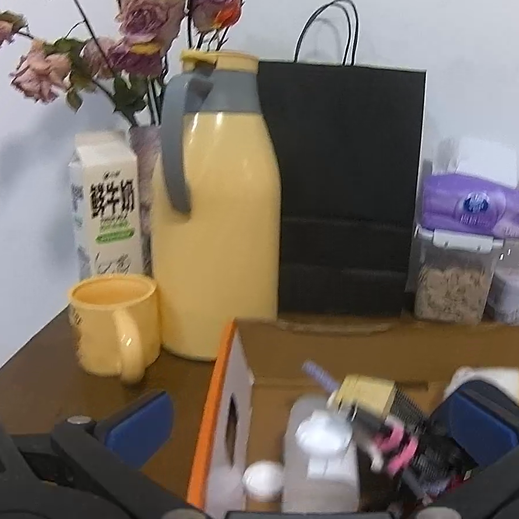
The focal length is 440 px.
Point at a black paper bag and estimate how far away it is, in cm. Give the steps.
Pixel: (344, 188)
Edge pixels: (337, 315), (341, 64)
Span in pixels = √((341 - 337)² + (315 - 64)²) = 251 px
Physical span ≈ 32.5 cm
Distance = focal length × physical span / span in pixels = 440 × 32.5 / 251 = 57.0 cm
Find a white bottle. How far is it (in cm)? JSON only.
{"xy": [321, 456], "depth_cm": 22.1}
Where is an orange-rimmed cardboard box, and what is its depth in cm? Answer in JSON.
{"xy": [221, 392], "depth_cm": 27.9}
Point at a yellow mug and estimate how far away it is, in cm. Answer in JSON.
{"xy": [114, 322], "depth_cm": 37.0}
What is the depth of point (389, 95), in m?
0.49
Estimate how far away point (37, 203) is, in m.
0.64
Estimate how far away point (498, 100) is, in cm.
58.9
